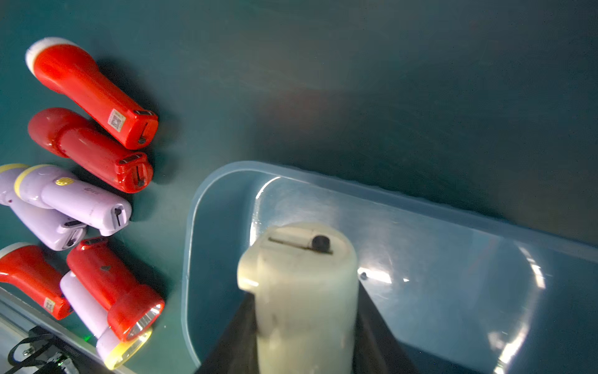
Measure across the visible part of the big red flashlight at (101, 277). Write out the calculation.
True size ~ 12.0 cm
Edge pixels: (75, 248), (148, 327)
Size in the image = sqrt((148 - 75)**2 + (327 - 248)**2) = 108 px
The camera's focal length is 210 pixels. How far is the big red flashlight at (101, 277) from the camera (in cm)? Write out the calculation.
Depth = focal length * true size / size in the image = 210 * 12.0 / 108 = 23.3 cm
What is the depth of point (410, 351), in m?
0.17
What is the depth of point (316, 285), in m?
0.07
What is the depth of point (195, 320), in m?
0.15
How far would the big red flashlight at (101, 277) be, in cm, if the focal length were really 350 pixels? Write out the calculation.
Depth = focal length * true size / size in the image = 350 * 12.0 / 108 = 38.9 cm
